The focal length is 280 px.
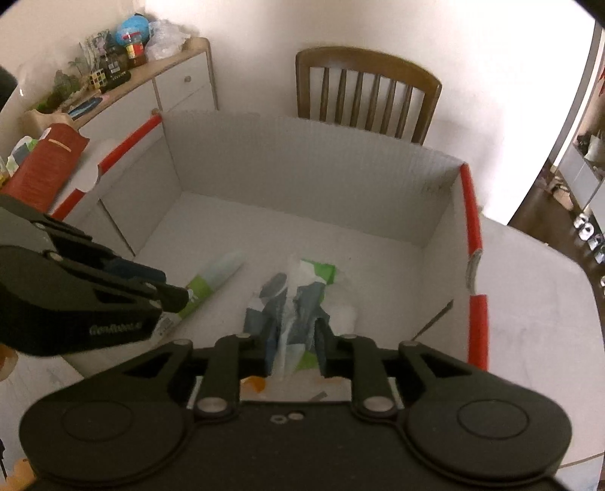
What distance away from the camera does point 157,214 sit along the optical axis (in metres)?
0.272

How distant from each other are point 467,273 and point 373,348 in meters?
0.080

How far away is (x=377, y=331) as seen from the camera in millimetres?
211

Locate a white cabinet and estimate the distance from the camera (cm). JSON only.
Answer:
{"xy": [182, 87], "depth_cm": 73.1}

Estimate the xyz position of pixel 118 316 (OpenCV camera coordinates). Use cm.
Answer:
(-6.6, 2.2, 8.9)

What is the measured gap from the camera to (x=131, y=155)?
0.207m

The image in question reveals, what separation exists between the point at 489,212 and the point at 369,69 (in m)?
0.752

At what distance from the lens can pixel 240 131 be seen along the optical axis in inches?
8.61

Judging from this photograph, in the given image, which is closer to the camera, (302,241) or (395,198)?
(395,198)

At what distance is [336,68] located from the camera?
720 mm

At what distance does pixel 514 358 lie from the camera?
0.621ft

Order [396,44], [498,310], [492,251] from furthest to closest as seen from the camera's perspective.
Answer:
[396,44] → [492,251] → [498,310]

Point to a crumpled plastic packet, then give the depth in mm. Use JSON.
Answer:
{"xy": [295, 298], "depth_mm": 149}

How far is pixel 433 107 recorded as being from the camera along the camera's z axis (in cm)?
65.9

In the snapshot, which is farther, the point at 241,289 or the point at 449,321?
the point at 241,289

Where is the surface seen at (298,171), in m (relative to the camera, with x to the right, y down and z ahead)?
(0.003, -0.075, 0.235)

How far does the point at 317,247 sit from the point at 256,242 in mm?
57

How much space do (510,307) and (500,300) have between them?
0.014 metres

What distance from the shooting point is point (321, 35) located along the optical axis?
0.666 m
